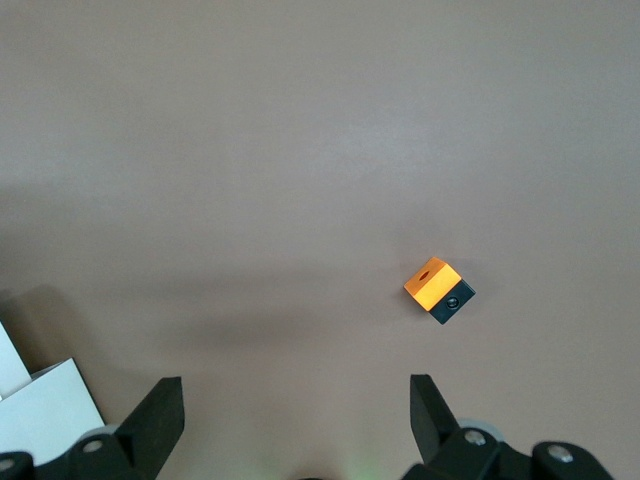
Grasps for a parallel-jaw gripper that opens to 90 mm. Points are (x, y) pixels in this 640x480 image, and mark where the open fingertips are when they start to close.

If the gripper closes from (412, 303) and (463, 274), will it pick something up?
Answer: Yes

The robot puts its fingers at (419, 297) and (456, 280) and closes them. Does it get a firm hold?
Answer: No

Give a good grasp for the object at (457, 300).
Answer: [[419, 308], [459, 272]]

